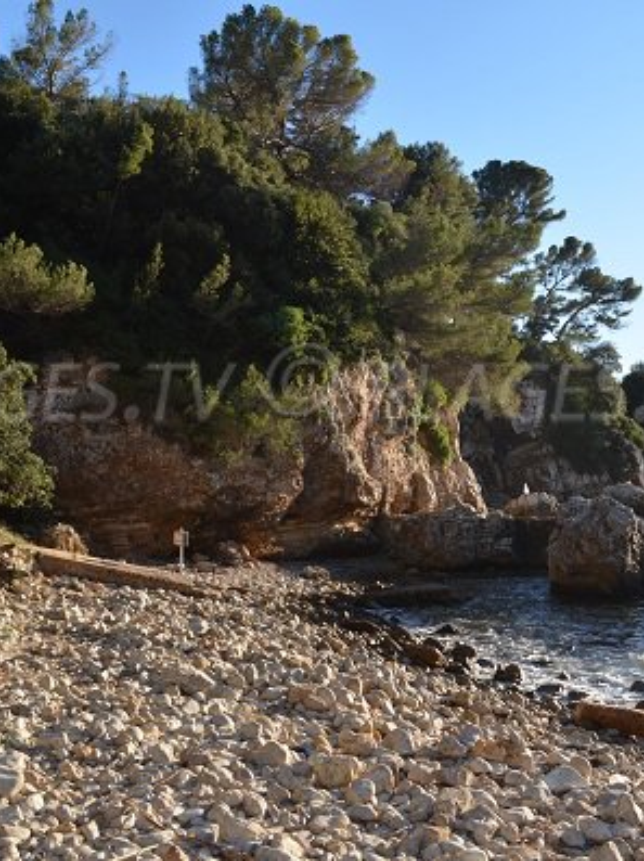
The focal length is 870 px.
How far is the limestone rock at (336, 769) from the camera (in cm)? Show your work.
Edge pixels: (310, 771), (362, 771)
Actual size ≈ 37.3 cm
Size in pixels = 362 − 310 = 52 px
Distance from the camera = focal length × actual size / size in pixels = 870 × 37.3 / 52 = 624.1 cm
